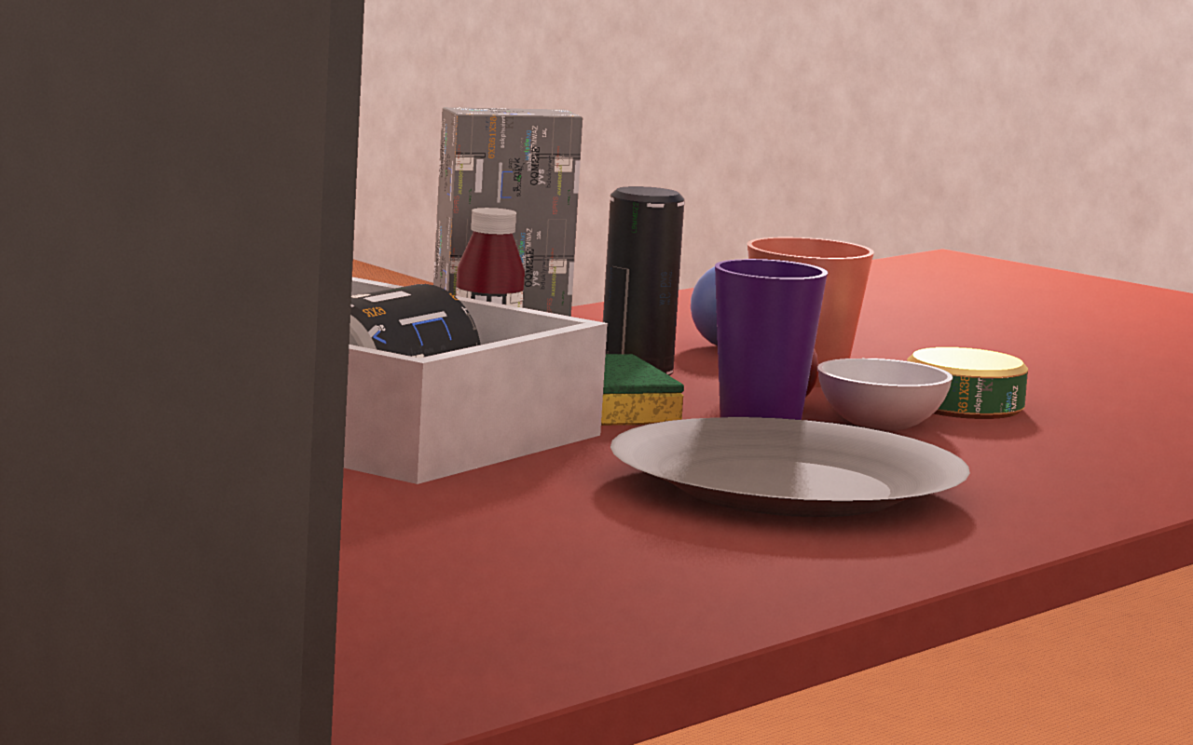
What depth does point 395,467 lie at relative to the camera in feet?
6.472

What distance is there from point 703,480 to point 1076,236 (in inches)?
149.37

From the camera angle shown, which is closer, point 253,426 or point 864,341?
point 253,426

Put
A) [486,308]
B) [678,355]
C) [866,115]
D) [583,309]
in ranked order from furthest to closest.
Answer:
[866,115], [583,309], [678,355], [486,308]

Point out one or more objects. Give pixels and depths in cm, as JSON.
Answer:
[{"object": "cup", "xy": [766, 335], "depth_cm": 211.8}, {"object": "bowl", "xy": [883, 391], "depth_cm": 216.7}]

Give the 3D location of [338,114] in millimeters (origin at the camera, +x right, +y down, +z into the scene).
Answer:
(-106, -106, 1333)

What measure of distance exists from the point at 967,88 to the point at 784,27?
0.516 meters

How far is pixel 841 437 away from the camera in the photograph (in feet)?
6.856

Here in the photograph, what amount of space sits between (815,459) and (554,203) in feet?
0.991

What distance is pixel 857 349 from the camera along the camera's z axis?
2479 mm

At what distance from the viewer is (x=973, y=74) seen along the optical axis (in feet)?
19.263

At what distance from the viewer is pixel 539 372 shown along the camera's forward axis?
6.748 ft

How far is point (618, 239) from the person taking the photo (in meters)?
2.292

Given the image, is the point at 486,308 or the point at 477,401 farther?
the point at 486,308

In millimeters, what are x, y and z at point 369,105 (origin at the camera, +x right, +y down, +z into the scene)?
(-519, -611, 7416)

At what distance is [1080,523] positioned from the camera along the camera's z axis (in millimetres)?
1966

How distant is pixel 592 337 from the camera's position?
210.2 cm

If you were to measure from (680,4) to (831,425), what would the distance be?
176.18 inches
